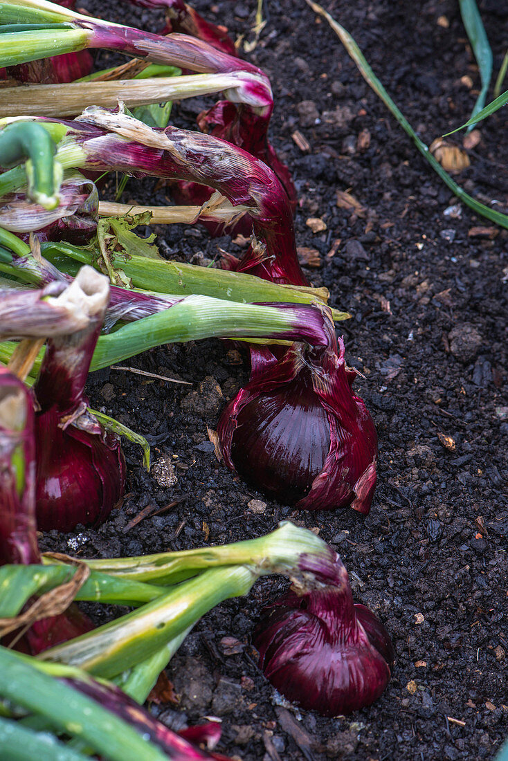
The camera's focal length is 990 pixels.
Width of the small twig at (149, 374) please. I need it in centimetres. 0.3
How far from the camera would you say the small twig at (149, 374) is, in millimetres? 566
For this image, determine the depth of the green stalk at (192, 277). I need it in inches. 21.1
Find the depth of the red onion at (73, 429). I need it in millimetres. 458
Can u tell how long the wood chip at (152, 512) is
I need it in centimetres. 3.8
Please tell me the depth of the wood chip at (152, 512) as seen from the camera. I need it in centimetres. 52.1
